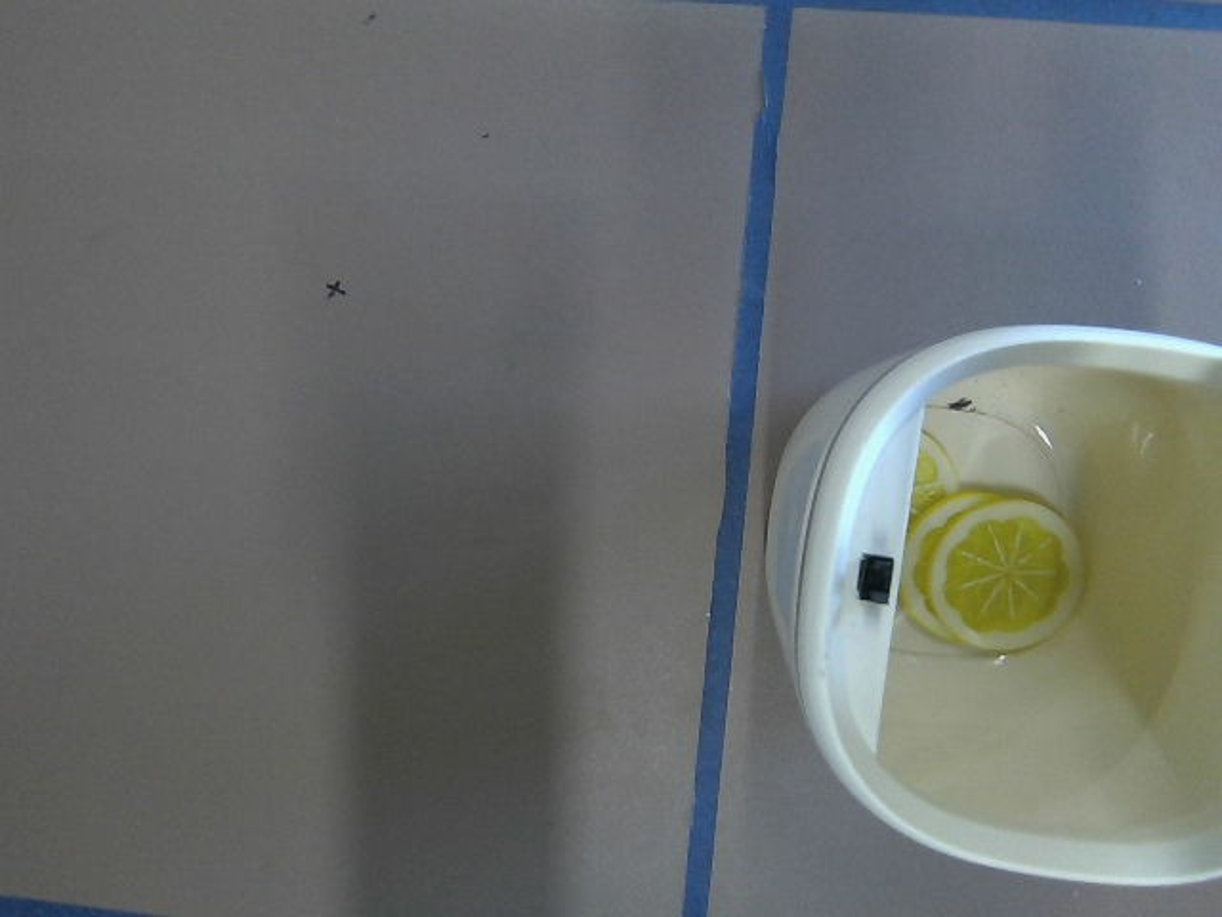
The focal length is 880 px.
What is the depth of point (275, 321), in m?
0.356
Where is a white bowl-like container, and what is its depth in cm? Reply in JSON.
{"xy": [1062, 759], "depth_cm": 28.6}
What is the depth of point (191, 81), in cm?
35.2
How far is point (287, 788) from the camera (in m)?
0.368
